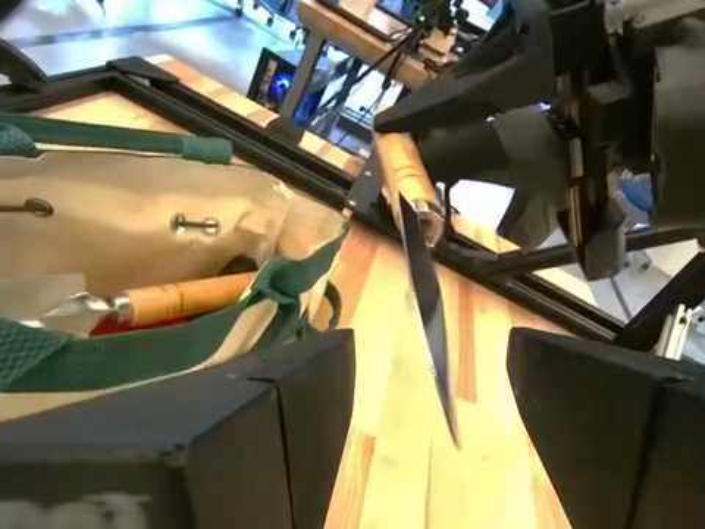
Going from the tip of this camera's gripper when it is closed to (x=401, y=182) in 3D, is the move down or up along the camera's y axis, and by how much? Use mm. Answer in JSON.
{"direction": "up", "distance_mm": 51}

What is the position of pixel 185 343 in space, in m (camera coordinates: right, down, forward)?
(-0.057, 0.027, 0.168)

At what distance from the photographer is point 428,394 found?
0.403 meters

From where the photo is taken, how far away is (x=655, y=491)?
0.172ft

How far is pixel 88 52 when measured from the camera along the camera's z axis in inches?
101.05

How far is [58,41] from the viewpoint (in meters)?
2.505

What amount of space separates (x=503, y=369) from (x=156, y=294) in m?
0.362

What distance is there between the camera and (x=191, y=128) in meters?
0.579

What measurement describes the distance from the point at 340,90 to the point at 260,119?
224.8cm

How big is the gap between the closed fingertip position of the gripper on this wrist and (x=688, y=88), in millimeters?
104

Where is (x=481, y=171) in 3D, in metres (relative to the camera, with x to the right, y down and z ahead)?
(0.055, -0.040, 0.201)

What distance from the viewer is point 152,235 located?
24.5cm

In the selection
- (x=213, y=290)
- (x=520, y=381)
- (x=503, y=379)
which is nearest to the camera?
(x=520, y=381)

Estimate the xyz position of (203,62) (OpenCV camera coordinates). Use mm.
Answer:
(-945, -1289, 3120)

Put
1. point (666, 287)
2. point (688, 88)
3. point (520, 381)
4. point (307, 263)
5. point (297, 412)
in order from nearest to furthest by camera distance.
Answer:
1. point (297, 412)
2. point (520, 381)
3. point (688, 88)
4. point (307, 263)
5. point (666, 287)

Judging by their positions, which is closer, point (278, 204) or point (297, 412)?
point (297, 412)

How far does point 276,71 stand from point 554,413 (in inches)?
95.49

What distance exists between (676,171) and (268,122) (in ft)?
1.989

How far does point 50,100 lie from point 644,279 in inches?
150.62

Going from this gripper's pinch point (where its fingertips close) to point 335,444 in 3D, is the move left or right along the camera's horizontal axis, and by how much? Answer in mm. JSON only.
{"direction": "left", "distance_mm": 22}

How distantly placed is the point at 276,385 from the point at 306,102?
2162 mm

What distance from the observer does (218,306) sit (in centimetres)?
25.5

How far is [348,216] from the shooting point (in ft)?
1.854

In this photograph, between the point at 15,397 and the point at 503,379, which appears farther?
the point at 503,379

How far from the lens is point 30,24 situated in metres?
2.521

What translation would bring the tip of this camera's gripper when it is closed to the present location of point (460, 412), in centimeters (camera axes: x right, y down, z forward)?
(7.4, 10.7, 29.4)
